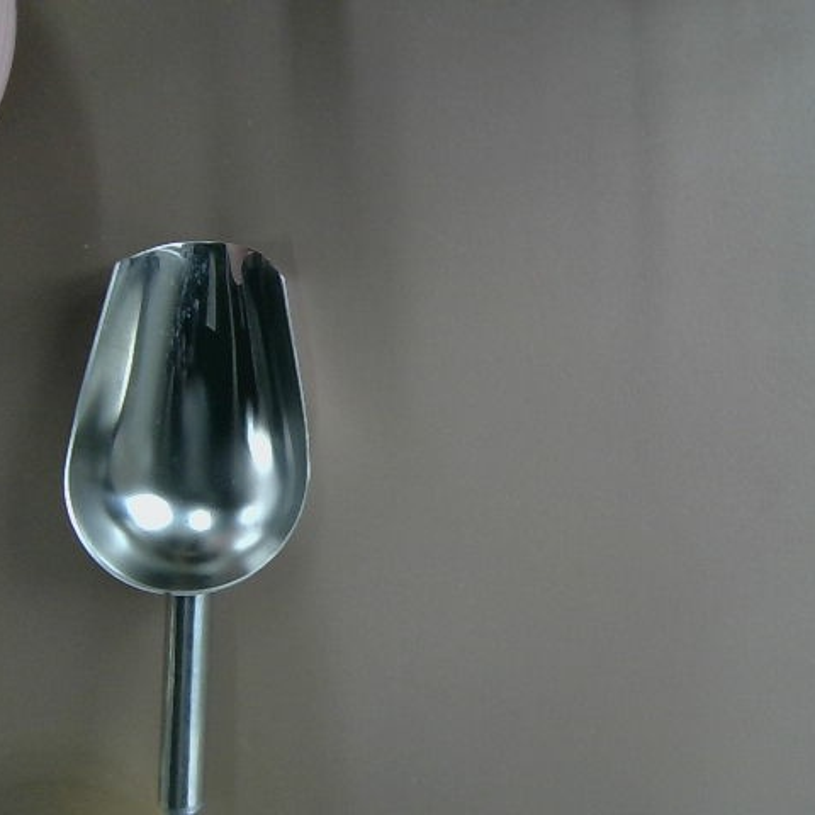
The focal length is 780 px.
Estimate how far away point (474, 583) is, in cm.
38.0
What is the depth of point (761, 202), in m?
0.366
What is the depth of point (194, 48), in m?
0.334
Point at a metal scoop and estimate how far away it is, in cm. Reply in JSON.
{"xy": [185, 474], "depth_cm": 32.7}
